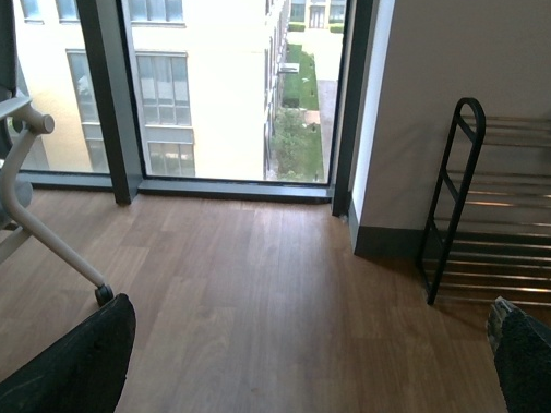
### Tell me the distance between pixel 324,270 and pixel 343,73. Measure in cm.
Around 64.6 cm.

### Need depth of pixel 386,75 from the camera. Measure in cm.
100.5 cm or so.

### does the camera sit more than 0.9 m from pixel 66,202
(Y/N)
Y

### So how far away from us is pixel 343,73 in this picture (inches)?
Maybe 55.4 in.

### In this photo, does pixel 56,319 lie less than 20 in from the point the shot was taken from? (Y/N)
N

